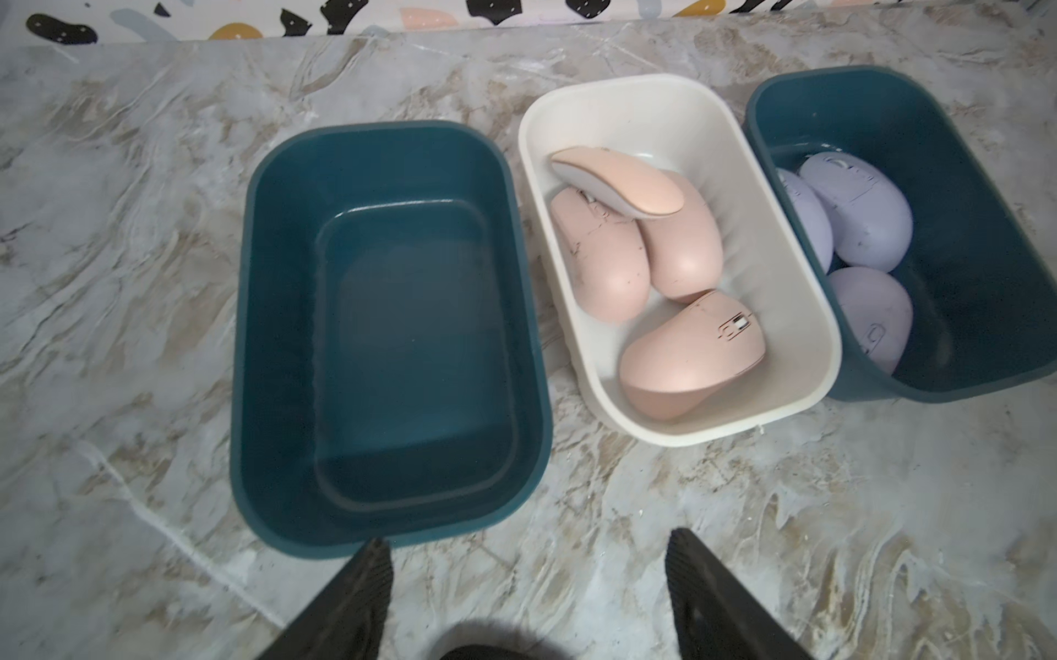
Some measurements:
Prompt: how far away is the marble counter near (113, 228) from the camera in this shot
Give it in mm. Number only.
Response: 281

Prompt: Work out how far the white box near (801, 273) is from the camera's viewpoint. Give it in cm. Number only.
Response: 23.3

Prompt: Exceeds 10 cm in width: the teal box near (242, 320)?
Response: yes

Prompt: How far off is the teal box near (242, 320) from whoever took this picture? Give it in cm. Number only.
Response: 20.1

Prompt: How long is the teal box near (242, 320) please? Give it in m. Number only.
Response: 0.240

